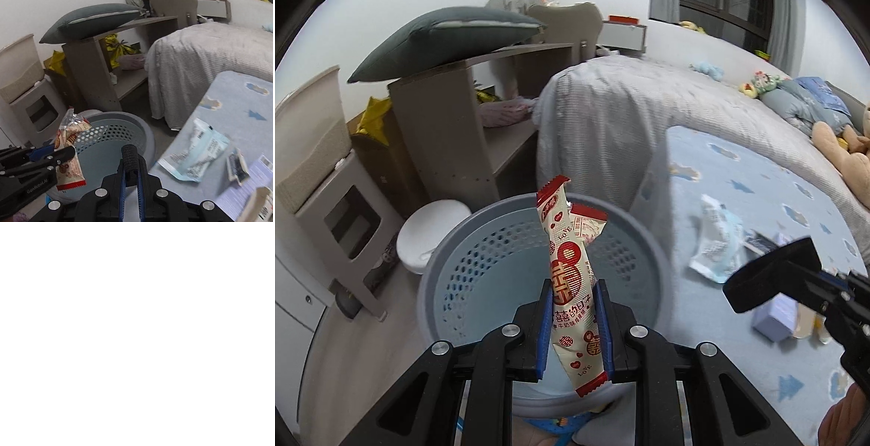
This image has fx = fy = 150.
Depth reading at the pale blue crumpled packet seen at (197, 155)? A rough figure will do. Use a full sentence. In this image, the depth of the pale blue crumpled packet seen at (197, 155) is roughly 204 millimeters.
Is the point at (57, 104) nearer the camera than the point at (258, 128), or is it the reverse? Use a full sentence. When the point at (57, 104) and the point at (258, 128) are compared by distance to the camera, the closer is the point at (258, 128).
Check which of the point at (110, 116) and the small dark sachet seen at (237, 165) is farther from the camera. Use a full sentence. As for the point at (110, 116) and the small dark sachet seen at (237, 165), the farther away is the point at (110, 116).
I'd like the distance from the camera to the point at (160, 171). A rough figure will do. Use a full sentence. The point at (160, 171) sits 228 millimeters from the camera.
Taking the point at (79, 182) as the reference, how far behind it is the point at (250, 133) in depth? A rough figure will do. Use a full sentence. In this image, the point at (250, 133) is behind the point at (79, 182) by roughly 63 millimeters.
